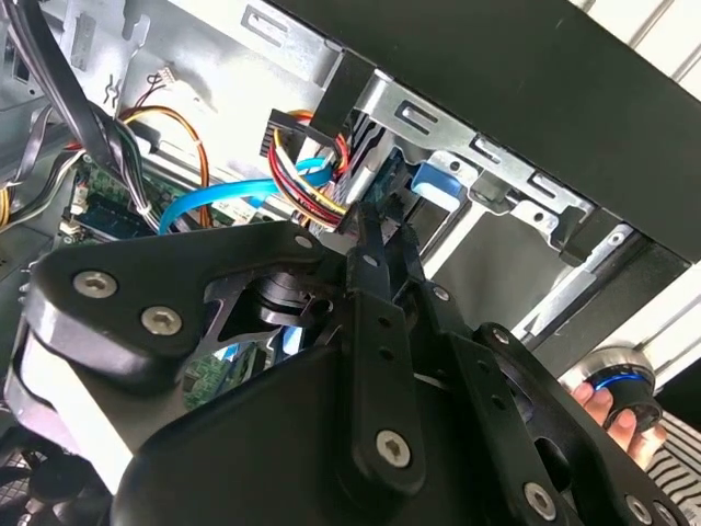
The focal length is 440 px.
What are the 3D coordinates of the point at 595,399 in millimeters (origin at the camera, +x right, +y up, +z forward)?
(214, -120, 373)

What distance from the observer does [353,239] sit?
13.5 cm

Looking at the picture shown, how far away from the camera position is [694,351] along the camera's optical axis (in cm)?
39.4

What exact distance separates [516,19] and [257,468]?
11.2 centimetres

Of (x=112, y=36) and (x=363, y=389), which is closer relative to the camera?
(x=363, y=389)

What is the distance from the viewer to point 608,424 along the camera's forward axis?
0.357m

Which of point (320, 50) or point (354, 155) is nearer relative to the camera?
point (320, 50)

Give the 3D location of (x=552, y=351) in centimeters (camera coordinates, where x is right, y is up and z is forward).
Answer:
(7.6, -3.4, 16.2)

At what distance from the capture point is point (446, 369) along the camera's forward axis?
0.096m

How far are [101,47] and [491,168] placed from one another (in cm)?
20.3

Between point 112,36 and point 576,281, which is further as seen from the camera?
point 112,36

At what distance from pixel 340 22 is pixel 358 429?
9.4 centimetres

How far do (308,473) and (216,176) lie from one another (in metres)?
0.281

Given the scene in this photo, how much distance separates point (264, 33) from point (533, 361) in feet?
0.365

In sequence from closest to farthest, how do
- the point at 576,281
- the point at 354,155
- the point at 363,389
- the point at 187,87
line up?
1. the point at 363,389
2. the point at 576,281
3. the point at 354,155
4. the point at 187,87

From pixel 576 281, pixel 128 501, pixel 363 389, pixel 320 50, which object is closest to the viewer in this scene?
pixel 128 501

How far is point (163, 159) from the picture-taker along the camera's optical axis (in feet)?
0.991

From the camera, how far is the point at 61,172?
29.2 cm

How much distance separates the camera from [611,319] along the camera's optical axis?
6.02 inches

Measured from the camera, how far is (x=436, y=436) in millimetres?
78

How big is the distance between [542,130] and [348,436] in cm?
9.9

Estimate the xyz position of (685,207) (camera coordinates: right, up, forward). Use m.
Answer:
(0.102, 0.016, 0.130)

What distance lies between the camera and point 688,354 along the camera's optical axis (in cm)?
39.6
